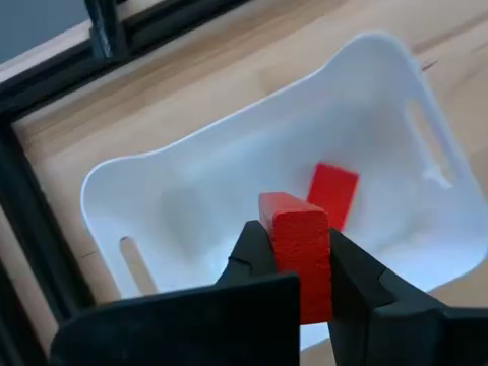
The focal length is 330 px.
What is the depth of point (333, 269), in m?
0.08
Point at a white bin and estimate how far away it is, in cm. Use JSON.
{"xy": [171, 197], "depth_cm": 25.3}
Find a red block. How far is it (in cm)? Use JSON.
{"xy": [333, 186], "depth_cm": 22.5}
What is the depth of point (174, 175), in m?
0.25
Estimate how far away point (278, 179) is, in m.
0.25
